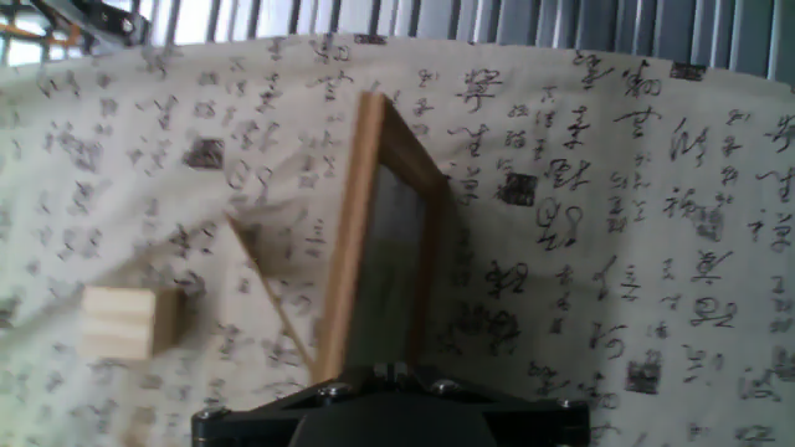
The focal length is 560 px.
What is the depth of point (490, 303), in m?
0.53
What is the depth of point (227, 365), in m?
0.53
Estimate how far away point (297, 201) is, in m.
0.54
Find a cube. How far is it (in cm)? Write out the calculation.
Position in the image: (131, 316)
Edges: (129, 359), (131, 288)
Size in the image = sqrt((131 - 129)^2 + (359 - 288)^2) = 71 px
Real size ≈ 6.0 cm
Depth = focal length * real size / size in the image = 560 * 6.0 / 71 = 47.3 cm
